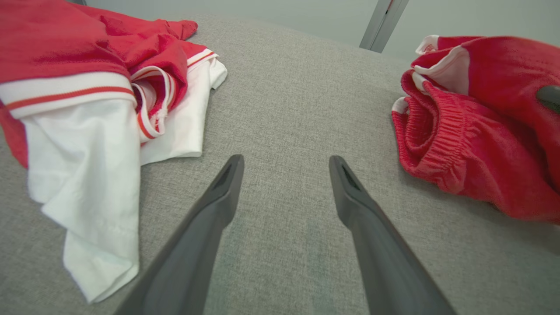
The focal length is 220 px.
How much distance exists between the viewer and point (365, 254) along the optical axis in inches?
2.58

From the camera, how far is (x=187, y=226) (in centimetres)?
6.7

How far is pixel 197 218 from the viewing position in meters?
0.070

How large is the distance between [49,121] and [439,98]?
0.247 m

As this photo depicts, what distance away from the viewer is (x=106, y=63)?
0.123m

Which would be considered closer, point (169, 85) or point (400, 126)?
point (169, 85)

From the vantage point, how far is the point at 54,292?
0.100 meters

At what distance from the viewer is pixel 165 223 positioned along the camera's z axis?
12.7 cm

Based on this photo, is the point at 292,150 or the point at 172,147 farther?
the point at 292,150

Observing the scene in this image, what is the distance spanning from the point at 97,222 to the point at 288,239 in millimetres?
101

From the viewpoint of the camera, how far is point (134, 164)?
12.5 cm

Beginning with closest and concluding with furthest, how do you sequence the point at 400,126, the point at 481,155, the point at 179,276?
the point at 179,276, the point at 481,155, the point at 400,126

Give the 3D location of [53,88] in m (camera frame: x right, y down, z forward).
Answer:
(-0.119, -0.033, 0.107)

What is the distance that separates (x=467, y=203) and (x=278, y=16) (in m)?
0.662

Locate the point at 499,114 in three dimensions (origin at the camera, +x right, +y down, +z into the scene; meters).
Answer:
(0.156, -0.025, 0.144)

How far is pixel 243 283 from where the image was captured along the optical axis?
11.6 centimetres

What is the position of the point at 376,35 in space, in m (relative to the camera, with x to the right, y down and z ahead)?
(0.287, -0.337, 0.620)

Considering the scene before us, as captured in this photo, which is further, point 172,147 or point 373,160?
point 373,160

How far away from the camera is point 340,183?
0.277 feet

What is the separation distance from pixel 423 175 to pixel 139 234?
0.193 meters

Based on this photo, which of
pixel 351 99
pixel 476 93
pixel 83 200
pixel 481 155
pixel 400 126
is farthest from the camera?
pixel 351 99

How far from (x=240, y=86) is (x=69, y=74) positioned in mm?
132
